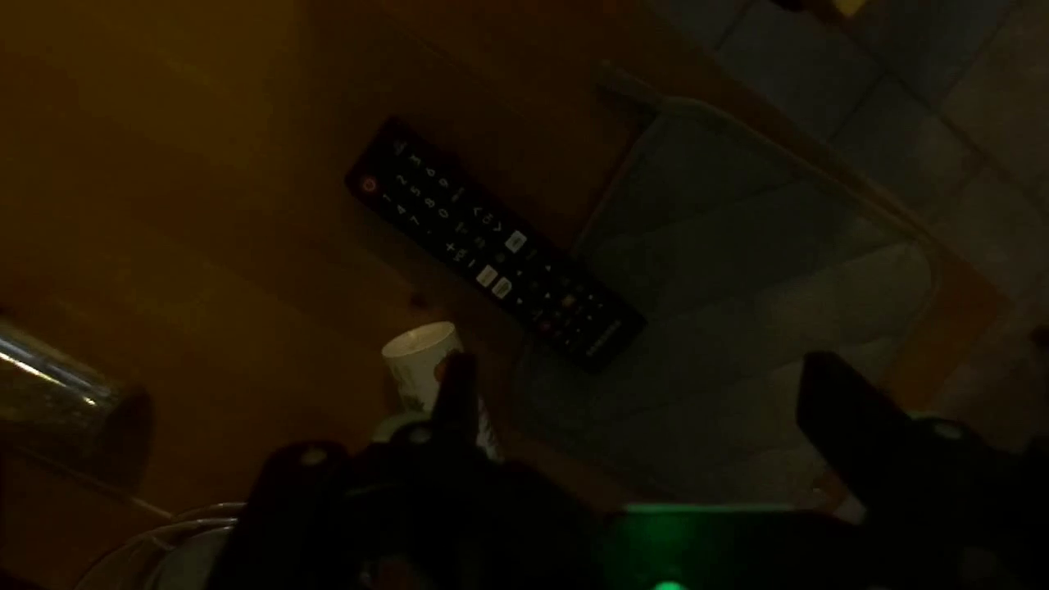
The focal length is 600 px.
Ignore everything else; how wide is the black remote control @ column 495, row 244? about 4.2 centimeters
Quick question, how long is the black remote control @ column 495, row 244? about 17.3 centimeters
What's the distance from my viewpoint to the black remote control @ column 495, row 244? about 30.2 centimeters
